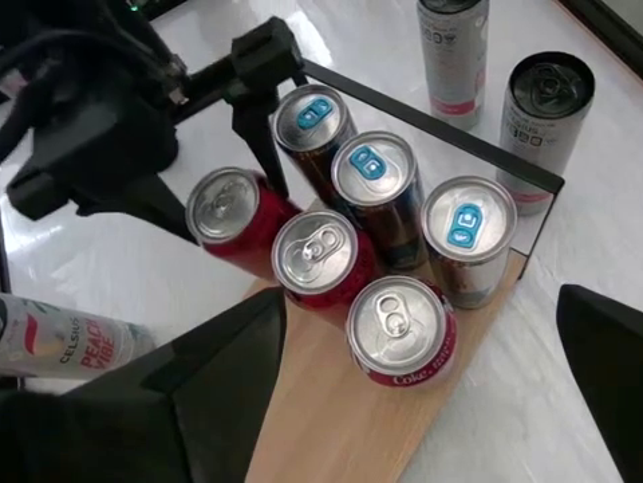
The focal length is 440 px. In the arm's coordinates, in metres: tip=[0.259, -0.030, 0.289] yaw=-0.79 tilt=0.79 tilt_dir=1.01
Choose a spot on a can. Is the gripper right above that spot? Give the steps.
Can: at (401, 326)
Where the gripper would land: (469, 396)
Error right in the picture ~ -0.028 m
Error up in the picture ~ 0.025 m
Picture right, in the arm's axes = (cos(yaw), sin(yaw)) = (cos(-0.79), sin(-0.79)) = (0.704, -0.710)
Picture up, in the arm's axes = (-sin(yaw), cos(yaw)) = (0.710, 0.704)
Move = error right * picture right + error up * picture up = -0.028 * (0.704, -0.710) + 0.025 * (0.710, 0.704) = (-0.002, 0.037) m
Goal = tip + move = (0.259, -0.030) + (-0.002, 0.037) = (0.257, 0.007) m
Length of the move = sqrt((-0.002)**2 + 0.037**2) = 0.037 m
Lined up (within 0.02 m)? 0.037 >= 0.02, so no
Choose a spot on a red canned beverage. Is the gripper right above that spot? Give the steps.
Red canned beverage: at (237, 212)
Where the gripper would land: (469, 396)
Error right in the picture ~ -0.132 m
Error up in the picture ~ 0.101 m
Picture right, in the arm's axes = (cos(yaw), sin(yaw)) = (cos(-0.79), sin(-0.79)) = (0.704, -0.710)
Picture up, in the arm's axes = (-sin(yaw), cos(yaw)) = (0.710, 0.704)
Move = error right * picture right + error up * picture up = -0.132 * (0.704, -0.710) + 0.101 * (0.710, 0.704) = (-0.021, 0.165) m
Goal = tip + move = (0.259, -0.030) + (-0.021, 0.165) = (0.238, 0.135) m
Length of the move = sqrt((-0.021)**2 + 0.165**2) = 0.166 m
Lined up (within 0.02 m)? 0.166 >= 0.02, so no
